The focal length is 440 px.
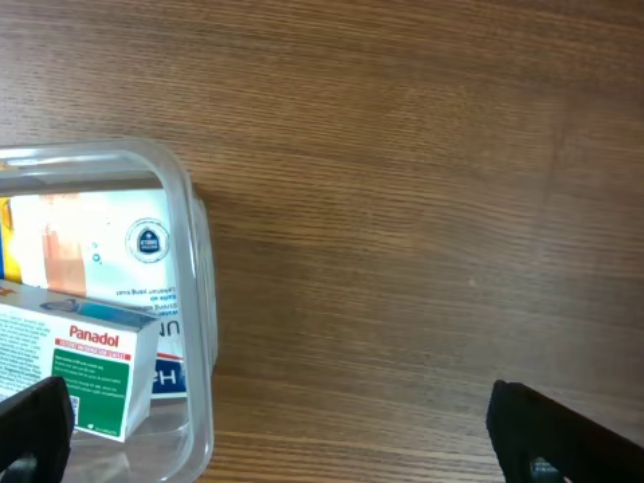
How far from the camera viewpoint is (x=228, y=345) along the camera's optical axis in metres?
0.256

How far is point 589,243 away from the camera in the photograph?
0.270m

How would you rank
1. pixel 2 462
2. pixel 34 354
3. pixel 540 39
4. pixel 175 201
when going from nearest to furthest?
pixel 2 462
pixel 175 201
pixel 34 354
pixel 540 39

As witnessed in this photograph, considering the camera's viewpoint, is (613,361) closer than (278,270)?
No

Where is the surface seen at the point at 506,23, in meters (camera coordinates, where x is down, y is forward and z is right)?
(-0.126, 0.256, 0.106)

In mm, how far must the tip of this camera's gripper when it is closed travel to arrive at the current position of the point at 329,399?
180

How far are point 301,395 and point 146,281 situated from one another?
4.67 inches

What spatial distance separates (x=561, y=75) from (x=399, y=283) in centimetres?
15.3

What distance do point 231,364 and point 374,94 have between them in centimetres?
17.9

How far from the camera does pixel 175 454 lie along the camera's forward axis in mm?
169

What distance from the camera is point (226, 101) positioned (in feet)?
0.806

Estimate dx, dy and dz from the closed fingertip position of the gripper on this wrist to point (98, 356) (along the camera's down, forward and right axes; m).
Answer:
(0.013, 0.080, -0.086)

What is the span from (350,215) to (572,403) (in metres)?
0.180

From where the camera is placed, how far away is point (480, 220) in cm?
26.4

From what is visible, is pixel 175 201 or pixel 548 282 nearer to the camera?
pixel 175 201

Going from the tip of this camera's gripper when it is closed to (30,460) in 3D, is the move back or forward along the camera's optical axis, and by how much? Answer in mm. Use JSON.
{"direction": "back", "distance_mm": 18}

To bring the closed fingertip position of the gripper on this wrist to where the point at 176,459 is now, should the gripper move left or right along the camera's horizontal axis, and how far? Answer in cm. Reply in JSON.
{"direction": "left", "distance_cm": 5.0}

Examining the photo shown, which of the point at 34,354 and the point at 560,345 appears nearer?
the point at 34,354

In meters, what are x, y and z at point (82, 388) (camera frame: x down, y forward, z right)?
(0.062, 0.176, -0.101)

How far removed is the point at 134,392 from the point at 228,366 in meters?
0.081

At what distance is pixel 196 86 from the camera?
0.244 meters

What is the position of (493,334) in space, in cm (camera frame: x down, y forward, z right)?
(5.6, 27.0, 10.3)

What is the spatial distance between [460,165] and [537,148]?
0.046m

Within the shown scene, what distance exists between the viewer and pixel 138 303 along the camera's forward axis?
20.4 cm

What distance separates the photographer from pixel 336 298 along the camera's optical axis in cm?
26.0

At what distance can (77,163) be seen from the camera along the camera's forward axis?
7.42 inches

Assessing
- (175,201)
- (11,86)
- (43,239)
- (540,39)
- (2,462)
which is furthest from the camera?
(540,39)
